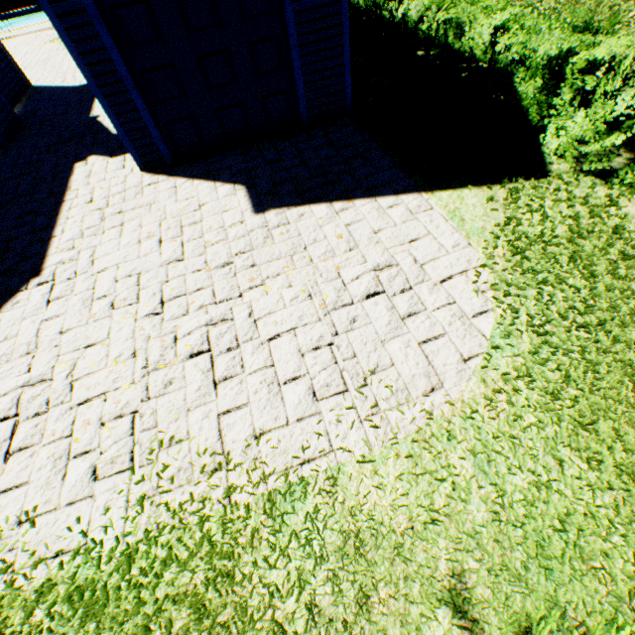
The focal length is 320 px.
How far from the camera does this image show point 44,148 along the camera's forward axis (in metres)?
9.00

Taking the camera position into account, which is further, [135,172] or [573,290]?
[135,172]

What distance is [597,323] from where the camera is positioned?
3721 millimetres

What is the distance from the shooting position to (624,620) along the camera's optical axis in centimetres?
230

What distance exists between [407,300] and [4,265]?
7.30 m

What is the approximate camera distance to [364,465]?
3184mm

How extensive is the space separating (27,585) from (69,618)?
59 centimetres

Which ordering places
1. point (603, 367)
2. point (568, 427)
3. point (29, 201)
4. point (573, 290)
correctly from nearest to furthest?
1. point (568, 427)
2. point (603, 367)
3. point (573, 290)
4. point (29, 201)

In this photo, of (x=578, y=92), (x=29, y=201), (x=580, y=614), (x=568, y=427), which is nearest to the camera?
(x=580, y=614)

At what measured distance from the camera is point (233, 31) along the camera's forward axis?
6090 millimetres

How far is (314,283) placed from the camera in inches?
185

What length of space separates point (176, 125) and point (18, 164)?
5.25 m

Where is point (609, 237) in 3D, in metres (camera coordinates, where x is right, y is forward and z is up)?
(4.07, 4.42, 1.11)

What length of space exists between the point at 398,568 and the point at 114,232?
685cm

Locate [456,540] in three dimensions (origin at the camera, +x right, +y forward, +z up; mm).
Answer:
(1207, 2748, -1928)

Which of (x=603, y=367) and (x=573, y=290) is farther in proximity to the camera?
(x=573, y=290)

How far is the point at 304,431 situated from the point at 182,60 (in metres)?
7.25

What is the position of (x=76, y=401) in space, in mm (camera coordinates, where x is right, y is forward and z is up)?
(-3055, 4031, -1065)

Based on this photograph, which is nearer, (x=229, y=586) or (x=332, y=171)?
(x=229, y=586)

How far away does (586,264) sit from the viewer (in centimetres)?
418

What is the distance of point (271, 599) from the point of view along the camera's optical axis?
2652 millimetres

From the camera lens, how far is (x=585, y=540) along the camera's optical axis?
8.62 ft

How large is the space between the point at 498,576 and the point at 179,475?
10.0 ft
